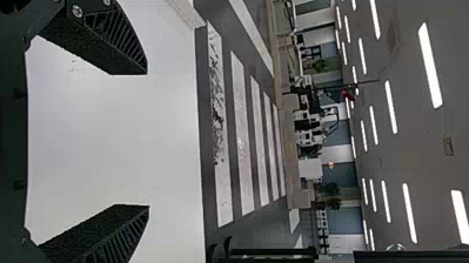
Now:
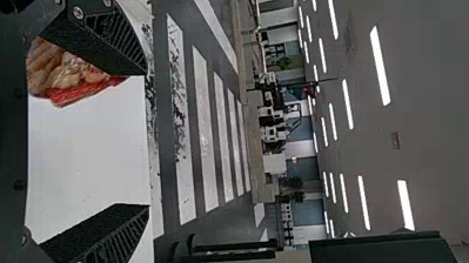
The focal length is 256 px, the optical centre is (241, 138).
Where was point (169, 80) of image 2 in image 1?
[209, 85]
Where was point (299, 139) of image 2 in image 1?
[336, 143]
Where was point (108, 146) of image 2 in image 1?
[168, 149]
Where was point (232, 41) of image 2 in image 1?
[268, 45]
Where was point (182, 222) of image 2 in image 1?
[220, 224]
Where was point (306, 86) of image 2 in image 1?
[343, 88]
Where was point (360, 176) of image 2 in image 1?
[405, 184]
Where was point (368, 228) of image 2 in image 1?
[414, 241]
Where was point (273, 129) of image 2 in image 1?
[309, 133]
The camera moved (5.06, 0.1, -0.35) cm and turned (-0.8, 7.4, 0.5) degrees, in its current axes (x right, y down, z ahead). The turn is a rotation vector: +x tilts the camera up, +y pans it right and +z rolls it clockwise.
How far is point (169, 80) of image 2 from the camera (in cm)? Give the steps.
Same point in image 1: (209, 85)
Lens distortion: small
Without the rotation = (209, 85) rotated by (0.8, -7.4, -0.5) degrees = (174, 80)
Shift in x = 174 − 169 = 5 px, too small to triangulate
Estimated depth ≈ 266.2 cm
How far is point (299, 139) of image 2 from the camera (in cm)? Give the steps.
Same point in image 1: (336, 143)
Lens distortion: small
Without the rotation = (336, 143) rotated by (0.8, -7.4, -0.5) degrees = (300, 139)
Shift in x = 300 − 299 = 1 px, too small to triangulate
Estimated depth ≈ 1483.9 cm
